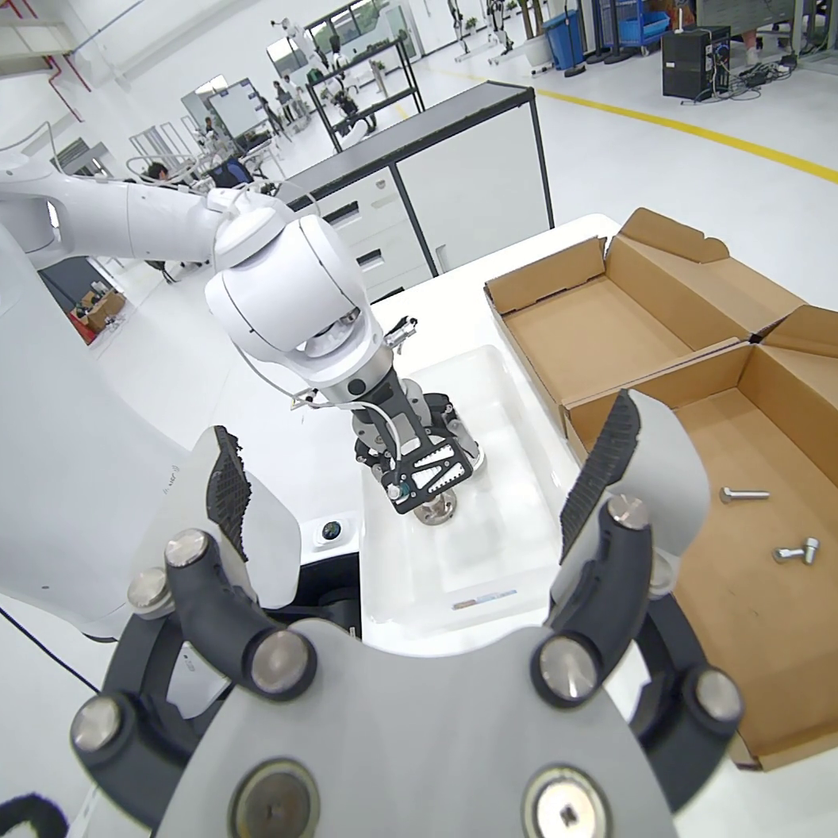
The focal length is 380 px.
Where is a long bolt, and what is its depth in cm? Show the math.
Pixel: (743, 495)
Edges: (719, 495), (770, 495)
Apparent span = 770 - 719 = 51 px
True span ≈ 4.7 cm
Distance = focal length · true span / apparent span = 380 · 4.7 / 51 = 35.0 cm
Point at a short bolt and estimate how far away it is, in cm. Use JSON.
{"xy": [794, 552], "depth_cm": 30.5}
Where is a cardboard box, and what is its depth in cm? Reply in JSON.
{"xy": [813, 635], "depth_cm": 26.9}
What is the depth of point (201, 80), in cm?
490.7
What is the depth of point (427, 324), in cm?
76.4
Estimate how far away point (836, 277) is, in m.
1.312
